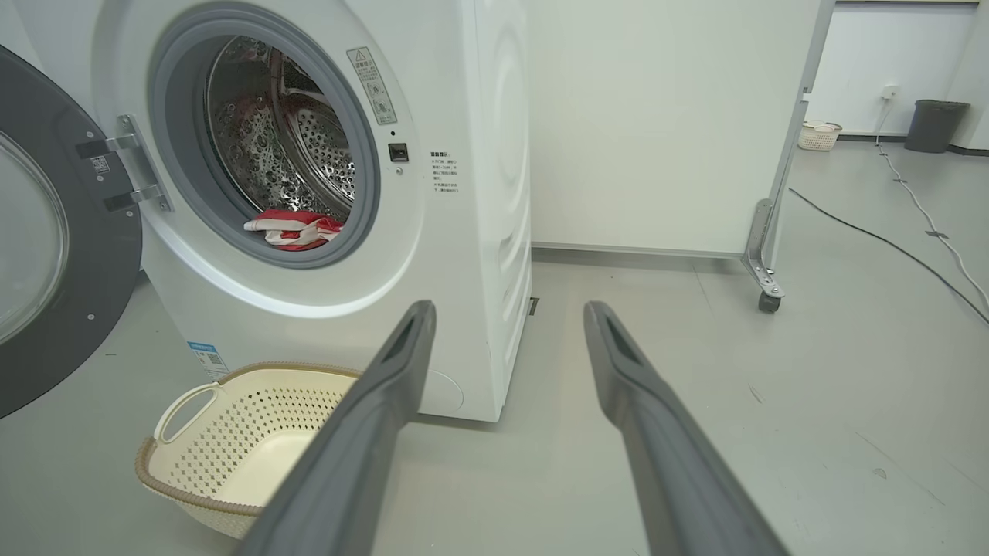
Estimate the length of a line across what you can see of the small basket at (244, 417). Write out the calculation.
True size ~ 24.6 cm
Endpoints: (181, 506), (283, 363)
Apparent size = sqrt((283 - 181)**2 + (506 - 363)**2) = 176 px
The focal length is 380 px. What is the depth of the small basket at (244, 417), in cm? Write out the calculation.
Distance = focal length * true size / apparent size = 380 * 24.6 / 176 = 53.1 cm
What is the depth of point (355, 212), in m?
0.498
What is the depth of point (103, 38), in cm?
44.0
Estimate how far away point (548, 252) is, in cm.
128.6
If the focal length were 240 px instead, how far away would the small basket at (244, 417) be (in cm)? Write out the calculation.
Distance = focal length * true size / apparent size = 240 * 24.6 / 176 = 33.5 cm
